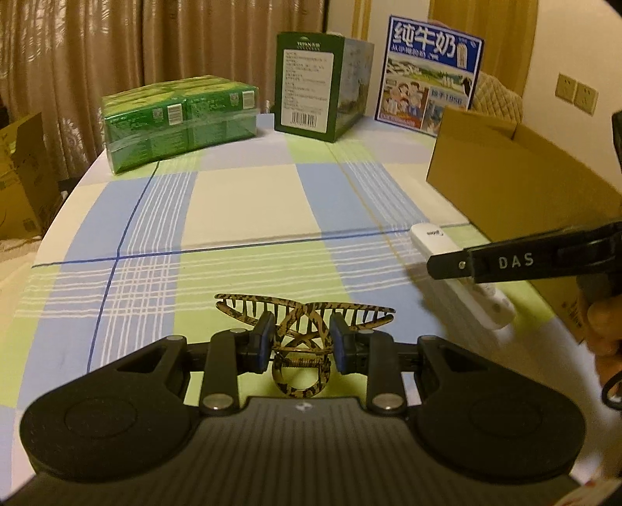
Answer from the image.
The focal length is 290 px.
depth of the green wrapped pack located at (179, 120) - 15.4 inches.
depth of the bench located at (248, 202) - 13.4 inches.
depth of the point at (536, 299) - 9.7 inches.
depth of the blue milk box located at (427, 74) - 21.1 inches.
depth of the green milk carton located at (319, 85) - 17.7 inches.
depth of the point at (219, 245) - 11.1 inches.
